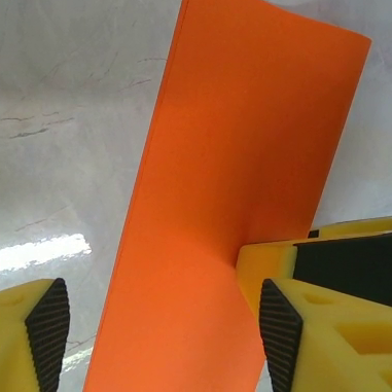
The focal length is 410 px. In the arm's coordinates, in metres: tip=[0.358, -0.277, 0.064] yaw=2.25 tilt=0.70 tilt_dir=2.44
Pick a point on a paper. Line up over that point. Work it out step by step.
Paper: pixel (248, 177)
Going straight down, the gripper lands at: (72, 225)
Error right in the picture ~ 0.080 m
Error up in the picture ~ -0.006 m, after correcting for the viewing angle (in raw pixels, the point is above the landing spot)
Picture right, in the arm's axes = (cos(yaw), sin(yaw)) = (cos(2.25), sin(2.25)) = (-0.628, 0.778)
Picture up, in the arm's axes = (-sin(yaw), cos(yaw)) = (-0.778, -0.628)
Move = error right * picture right + error up * picture up = 0.080 * (-0.628, 0.778) + (-0.006) * (-0.778, -0.628) = (-0.046, 0.066) m
Target = tip + move = (0.358, -0.277) + (-0.046, 0.066) = (0.312, -0.211) m
Length of the move = sqrt((-0.046)**2 + 0.066**2) = 0.080 m
Lined up to begin with (within 0.02 m)? 0.080 >= 0.02, so no
